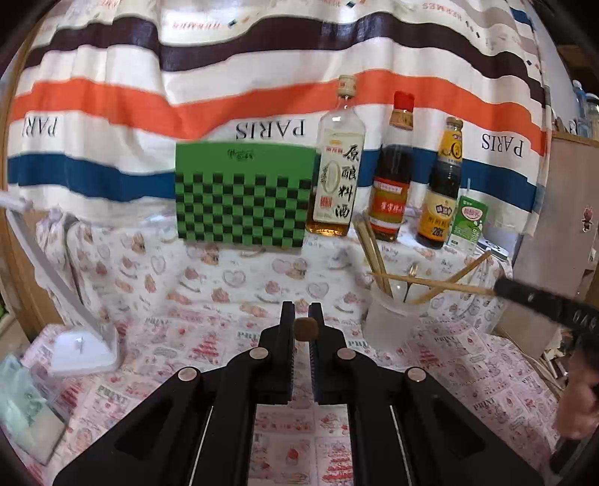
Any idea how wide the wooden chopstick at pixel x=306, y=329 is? Looks like 0.011 m.
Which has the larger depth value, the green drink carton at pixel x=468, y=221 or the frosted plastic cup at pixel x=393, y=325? The green drink carton is more distant.
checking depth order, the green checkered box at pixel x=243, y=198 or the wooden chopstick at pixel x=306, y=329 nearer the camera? The wooden chopstick is closer.
